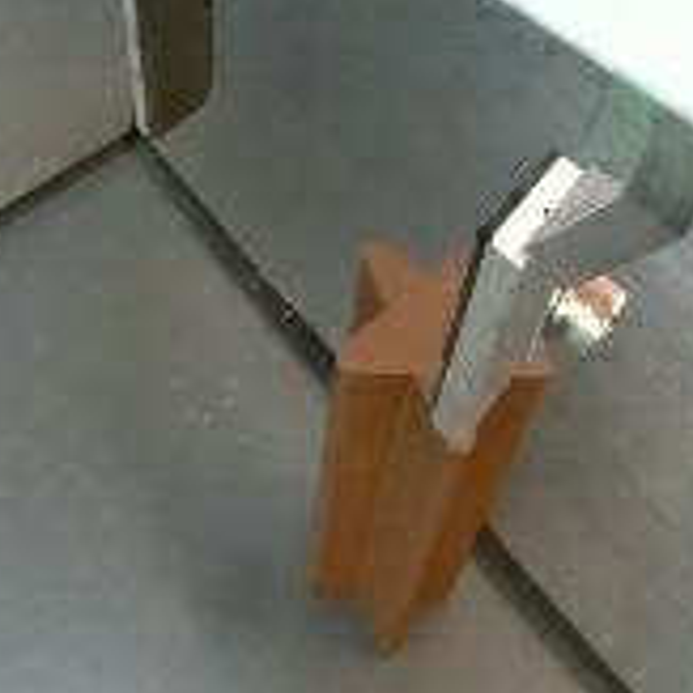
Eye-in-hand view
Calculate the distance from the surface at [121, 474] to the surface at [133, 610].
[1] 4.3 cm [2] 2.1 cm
[1] 4.3 cm
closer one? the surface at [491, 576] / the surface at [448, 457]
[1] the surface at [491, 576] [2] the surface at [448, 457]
[2] the surface at [448, 457]
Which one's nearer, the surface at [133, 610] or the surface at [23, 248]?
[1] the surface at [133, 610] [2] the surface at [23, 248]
[1] the surface at [133, 610]
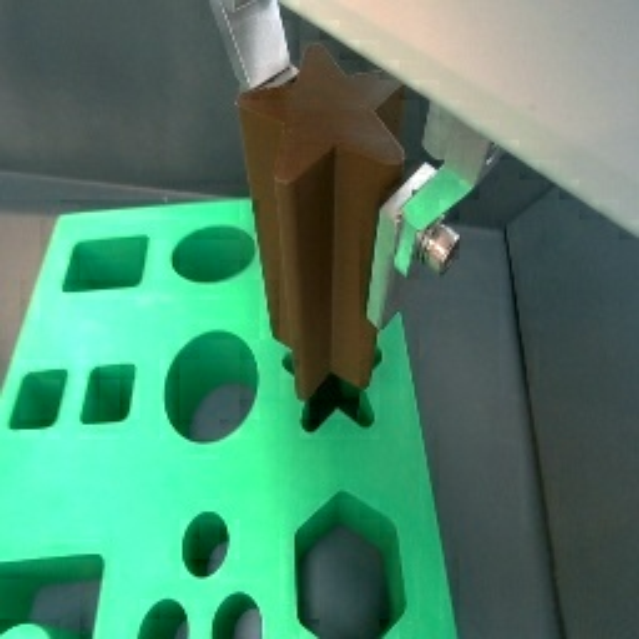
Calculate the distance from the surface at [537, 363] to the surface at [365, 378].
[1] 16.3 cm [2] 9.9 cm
[1] 16.3 cm
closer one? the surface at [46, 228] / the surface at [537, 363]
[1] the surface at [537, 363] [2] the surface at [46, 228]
[1] the surface at [537, 363]
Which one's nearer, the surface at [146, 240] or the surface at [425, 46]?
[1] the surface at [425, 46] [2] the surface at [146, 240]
[1] the surface at [425, 46]
